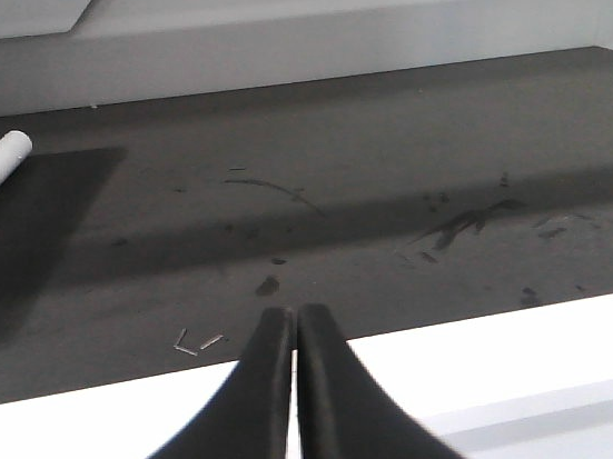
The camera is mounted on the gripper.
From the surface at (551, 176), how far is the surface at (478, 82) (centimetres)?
38.0
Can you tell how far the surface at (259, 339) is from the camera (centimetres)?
10.0
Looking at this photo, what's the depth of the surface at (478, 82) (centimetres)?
91.1
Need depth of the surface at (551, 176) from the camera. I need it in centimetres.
58.2
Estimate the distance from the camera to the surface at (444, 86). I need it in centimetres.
90.5
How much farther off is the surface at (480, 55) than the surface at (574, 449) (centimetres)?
68.1
